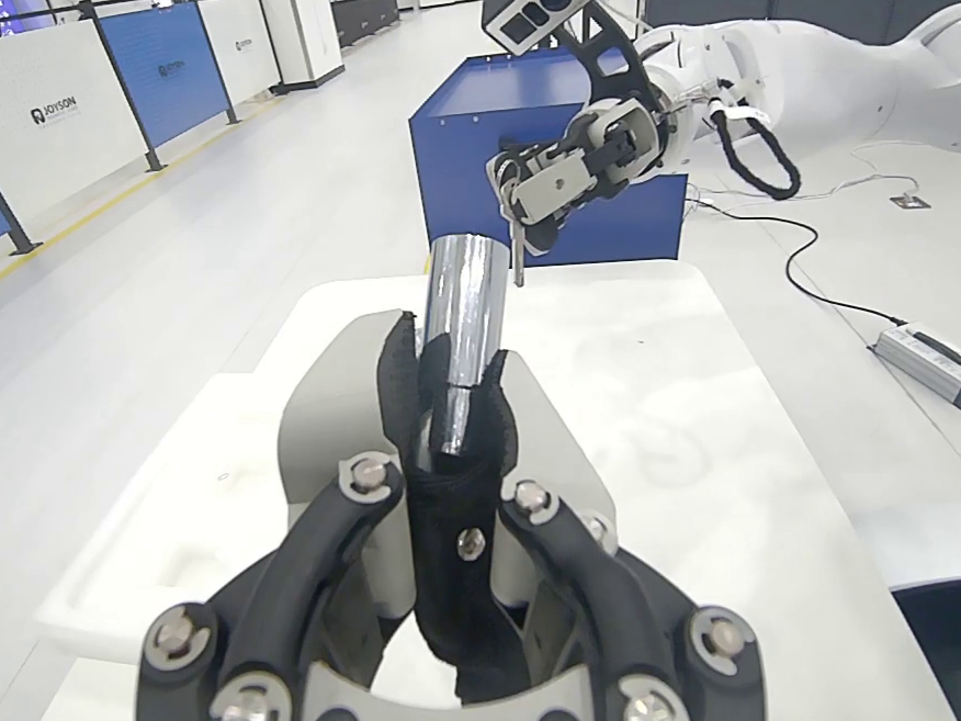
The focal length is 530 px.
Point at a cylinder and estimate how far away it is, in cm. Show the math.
Pixel: (468, 273)
Edges: (423, 341), (499, 348)
Span in the image = sqrt((499 - 423)**2 + (348 - 341)**2) = 76 px
Physical span ~ 1.9 cm
Distance = focal length * physical span / span in the image = 530 * 1.9 / 76 = 13.2 cm
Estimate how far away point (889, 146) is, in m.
2.73
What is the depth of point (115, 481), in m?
1.41
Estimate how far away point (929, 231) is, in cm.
196.6
